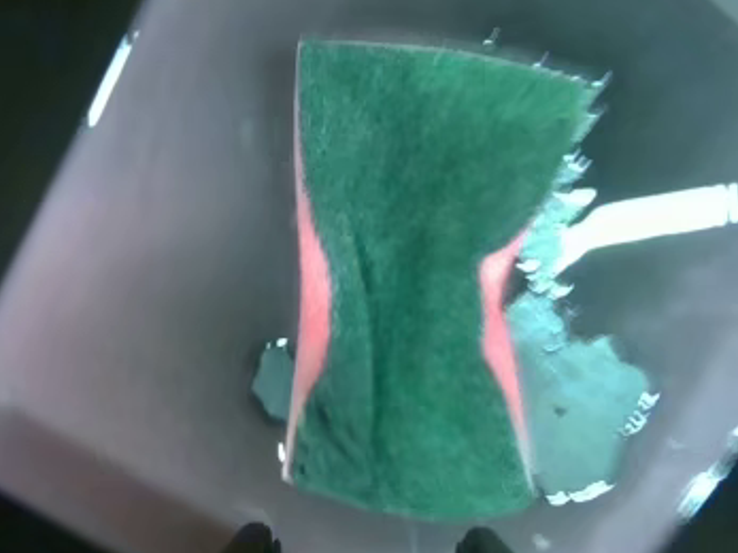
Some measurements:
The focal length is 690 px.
1. Depth comparison between the spot at x=430, y=407 and the spot at x=711, y=539: which is farther? Format: JSON
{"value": "spot at x=711, y=539"}
2. the camera and the spot at x=571, y=488 less than 10 cm apart? Format: JSON
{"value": false}
3. Of the two, the spot at x=411, y=341 and the spot at x=111, y=428, which one is farther back? Format: JSON
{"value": "spot at x=111, y=428"}
4. Compute the norm of the vector from the spot at x=571, y=488 to the spot at x=711, y=539. (in centimeters) Format: JSON
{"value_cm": 3.4}
5. Looking at this photo, what's the depth of the spot at x=64, y=320 in centimeters? Format: JSON
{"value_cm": 16.3}
6. Distance of the spot at x=279, y=328 from the lens in centimeters? Format: JSON
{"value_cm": 16.2}
7. Could you work out the distance between the spot at x=411, y=341 and the spot at x=430, y=407 in centimeters? Format: JSON
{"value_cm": 1.4}
